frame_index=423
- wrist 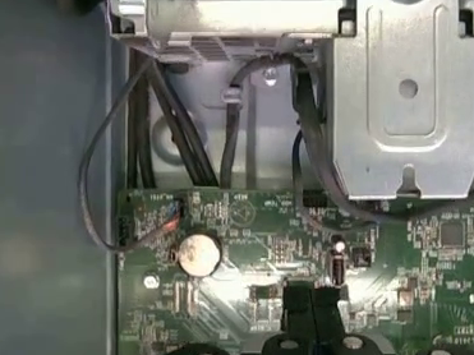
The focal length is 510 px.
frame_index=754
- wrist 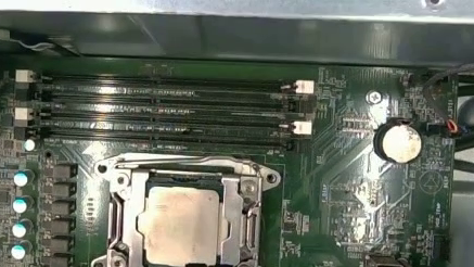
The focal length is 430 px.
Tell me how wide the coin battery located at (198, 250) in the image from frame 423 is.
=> Best guess: 0.8 inches.
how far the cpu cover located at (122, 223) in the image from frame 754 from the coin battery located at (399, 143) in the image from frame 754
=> Somewhere around 6.0 inches.
